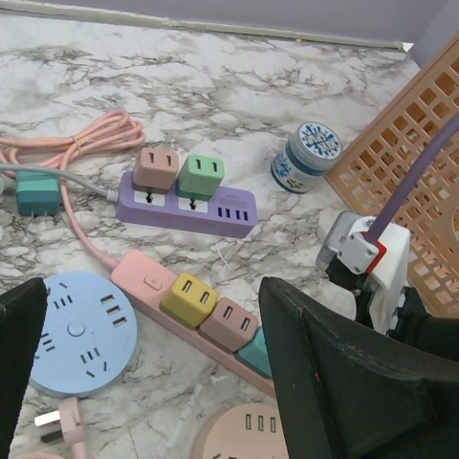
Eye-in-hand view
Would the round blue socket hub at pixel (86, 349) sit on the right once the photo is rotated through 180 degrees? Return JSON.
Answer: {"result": "yes"}
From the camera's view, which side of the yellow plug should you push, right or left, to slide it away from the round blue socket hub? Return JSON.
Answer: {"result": "left"}
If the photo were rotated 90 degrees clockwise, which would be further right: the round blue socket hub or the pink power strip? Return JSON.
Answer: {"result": "the pink power strip"}
